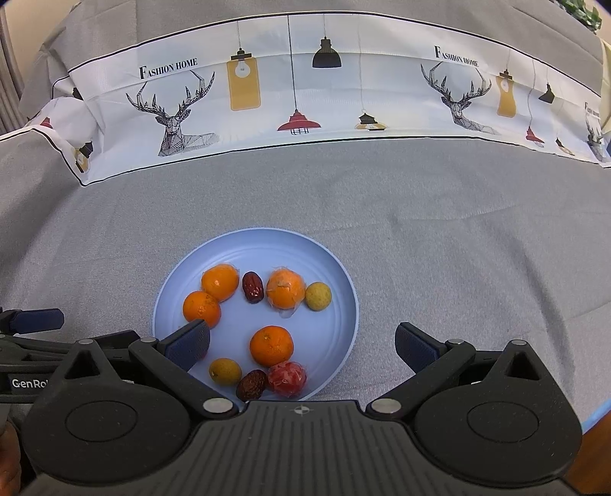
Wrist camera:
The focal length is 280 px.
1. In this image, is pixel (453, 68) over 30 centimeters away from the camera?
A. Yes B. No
A
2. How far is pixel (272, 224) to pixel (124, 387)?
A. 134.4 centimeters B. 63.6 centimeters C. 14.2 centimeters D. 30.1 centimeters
D
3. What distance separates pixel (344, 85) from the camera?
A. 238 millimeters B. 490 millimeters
B
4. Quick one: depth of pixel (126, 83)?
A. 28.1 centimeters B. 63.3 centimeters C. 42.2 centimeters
C
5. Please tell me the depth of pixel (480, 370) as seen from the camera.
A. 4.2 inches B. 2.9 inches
B
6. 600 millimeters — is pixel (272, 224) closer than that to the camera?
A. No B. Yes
B
